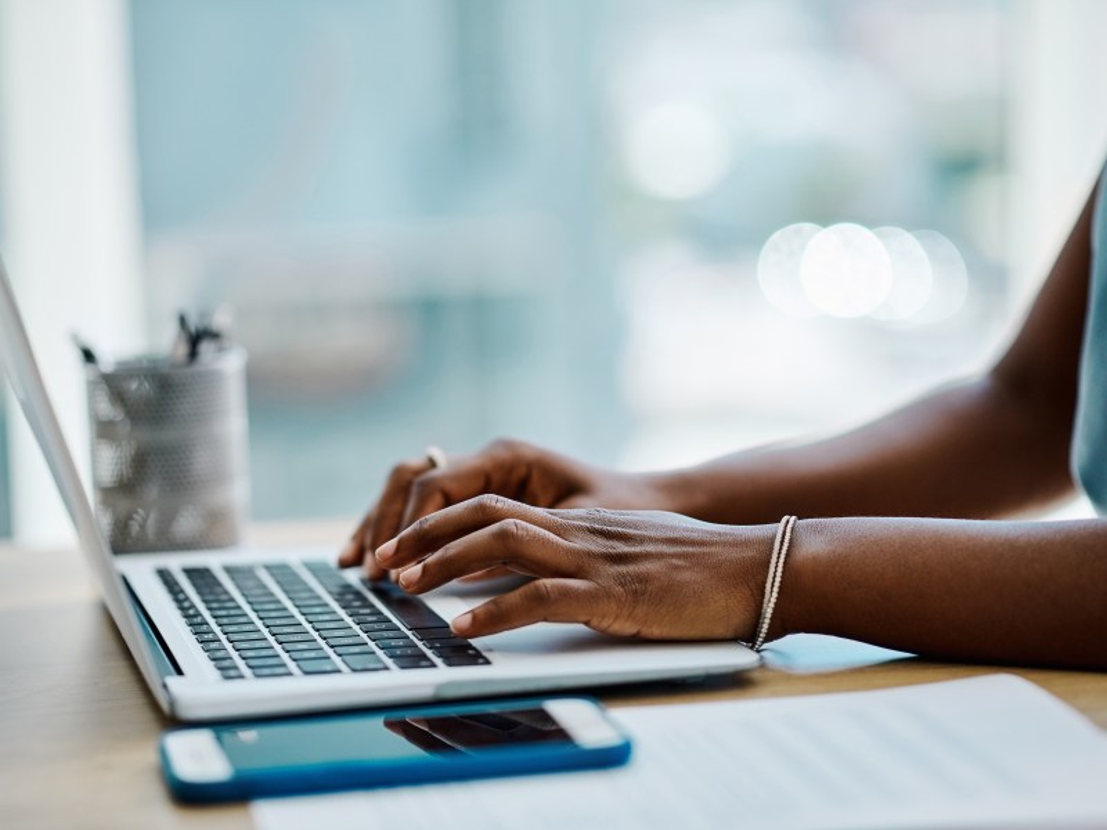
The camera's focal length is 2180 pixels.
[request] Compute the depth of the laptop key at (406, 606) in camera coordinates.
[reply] approx. 88.4 centimeters
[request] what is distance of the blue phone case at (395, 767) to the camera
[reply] approx. 69.6 centimeters
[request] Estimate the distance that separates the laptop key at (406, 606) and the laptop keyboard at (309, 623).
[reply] approx. 4.7 centimeters
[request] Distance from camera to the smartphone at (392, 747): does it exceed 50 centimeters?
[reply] yep
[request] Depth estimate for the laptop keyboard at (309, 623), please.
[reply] approx. 85.4 centimeters
